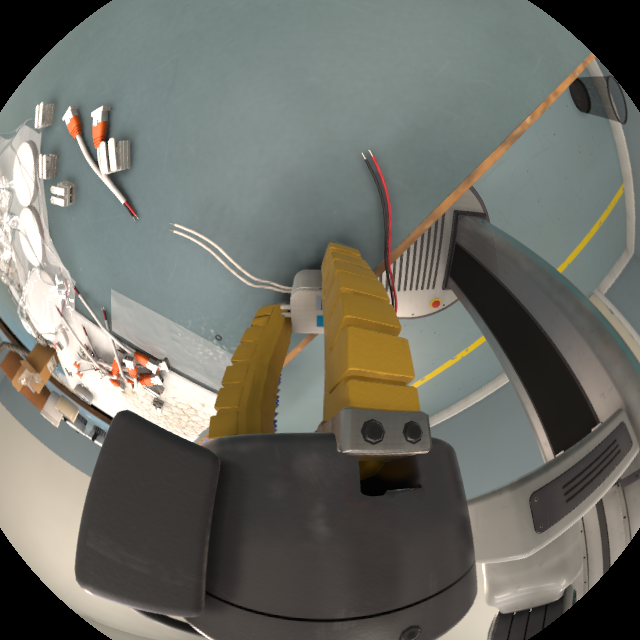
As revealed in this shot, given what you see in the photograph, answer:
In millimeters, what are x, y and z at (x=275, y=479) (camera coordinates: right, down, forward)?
(-8, 27, 32)

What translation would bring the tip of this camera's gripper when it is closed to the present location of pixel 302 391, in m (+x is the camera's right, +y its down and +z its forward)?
(-0.127, 0.522, 1.453)

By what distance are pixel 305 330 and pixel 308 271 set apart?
35mm

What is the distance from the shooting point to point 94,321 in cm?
17.5

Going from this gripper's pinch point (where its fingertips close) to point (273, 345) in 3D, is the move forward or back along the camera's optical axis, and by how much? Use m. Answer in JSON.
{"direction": "back", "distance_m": 0.026}

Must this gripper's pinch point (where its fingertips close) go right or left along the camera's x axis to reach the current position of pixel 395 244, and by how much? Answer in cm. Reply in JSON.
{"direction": "right", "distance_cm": 4.5}

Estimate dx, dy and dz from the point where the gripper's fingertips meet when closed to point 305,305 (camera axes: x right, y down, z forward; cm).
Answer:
(-1.0, 0.1, -1.6)

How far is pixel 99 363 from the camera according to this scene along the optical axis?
0.19 meters

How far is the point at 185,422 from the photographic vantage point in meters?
0.31

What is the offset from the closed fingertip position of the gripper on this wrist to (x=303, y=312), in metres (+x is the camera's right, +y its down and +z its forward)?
(-0.011, 0.004, -0.013)

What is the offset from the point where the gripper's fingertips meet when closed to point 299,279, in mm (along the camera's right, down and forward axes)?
(-13, -14, -12)

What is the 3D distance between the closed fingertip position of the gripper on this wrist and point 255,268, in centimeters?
5.1

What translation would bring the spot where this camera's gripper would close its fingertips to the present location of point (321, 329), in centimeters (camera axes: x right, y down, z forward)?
(-0.1, 1.4, -0.5)

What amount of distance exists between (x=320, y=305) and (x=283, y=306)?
0.82 inches

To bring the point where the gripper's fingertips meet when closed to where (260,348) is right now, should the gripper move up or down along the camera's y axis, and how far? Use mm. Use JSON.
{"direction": "down", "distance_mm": 23}

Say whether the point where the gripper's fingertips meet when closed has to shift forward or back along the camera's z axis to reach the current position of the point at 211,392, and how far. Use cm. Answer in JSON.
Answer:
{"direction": "forward", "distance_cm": 9.7}

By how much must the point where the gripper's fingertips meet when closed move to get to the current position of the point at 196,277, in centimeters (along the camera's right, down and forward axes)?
(-9.0, -2.2, 0.6)

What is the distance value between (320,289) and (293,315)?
0.02 metres

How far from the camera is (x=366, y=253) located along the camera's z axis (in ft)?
0.45

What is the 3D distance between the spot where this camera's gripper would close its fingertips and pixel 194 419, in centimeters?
29.5
